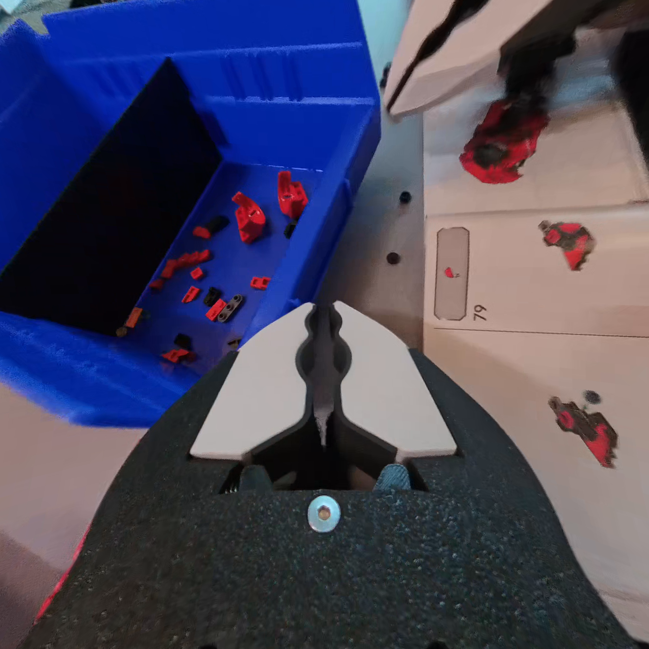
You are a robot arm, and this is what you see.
nearer the camera? the surface at 99,9 or the surface at 245,394
I'd say the surface at 245,394.
How much distance lies between the surface at 13,100 and the surface at 210,418, point to point? Round it.
About 32 cm.
how far away is the surface at 48,125 from the camera in this shot
Round it.
Maybe 23 cm.
What's the straight distance from the surface at 48,125 over to the surface at 287,325? Round it.
Roughly 30 cm.
Camera-to-surface at 210,418 range? Round it.
It's 7 cm away.
Which is nearest the camera out of the surface at 13,100 and the surface at 626,340?
Pretty sure it's the surface at 626,340.
